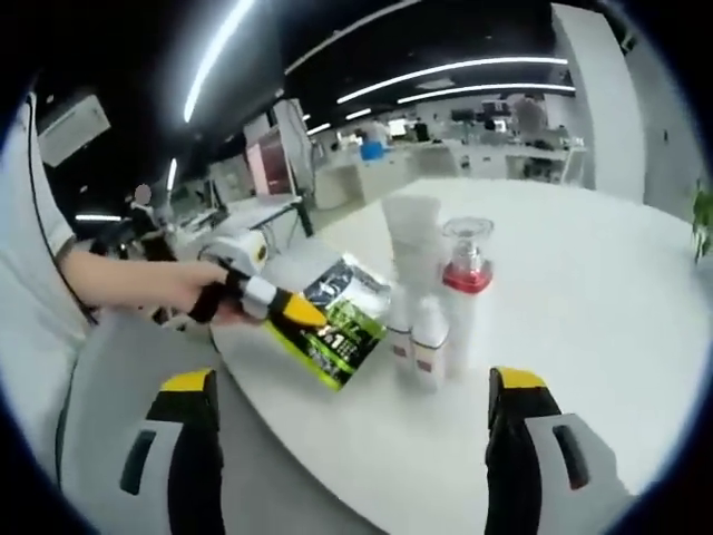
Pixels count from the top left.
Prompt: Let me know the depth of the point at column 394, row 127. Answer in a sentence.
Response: I'd say 13.8 feet.

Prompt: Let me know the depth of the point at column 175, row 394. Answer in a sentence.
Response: I'd say 0.2 feet.

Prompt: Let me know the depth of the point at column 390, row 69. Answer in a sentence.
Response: I'd say 10.6 feet.

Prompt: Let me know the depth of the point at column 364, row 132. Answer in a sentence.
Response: I'd say 13.5 feet.

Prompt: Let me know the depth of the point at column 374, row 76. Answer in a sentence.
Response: I'd say 11.2 feet.

